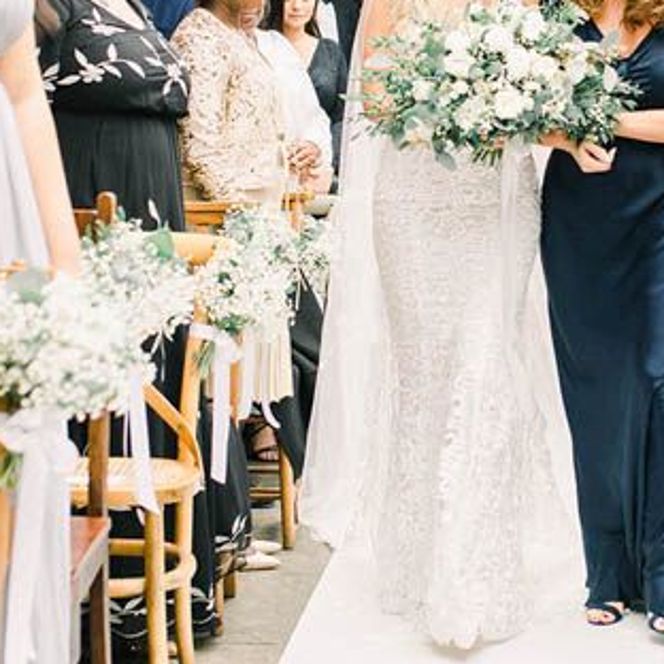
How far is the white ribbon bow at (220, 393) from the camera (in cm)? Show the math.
Edge pixels: (206, 324), (225, 483)
Actual span ≈ 36.0 cm
Apparent span = √((225 − 206)² + (483 − 324)²) = 160 px
Focal length ≈ 1460 px
Distance from the camera = focal length × actual span / apparent span = 1460 × 36.0 / 160 = 328.5 cm
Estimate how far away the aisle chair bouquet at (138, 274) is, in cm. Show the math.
Edge pixels: (103, 223), (187, 324)
Actual span ≈ 22.5 cm
Apparent span = √((187 − 103)² + (324 − 223)²) = 131 px
Distance from the camera = focal length × actual span / apparent span = 1460 × 22.5 / 131 = 250.8 cm
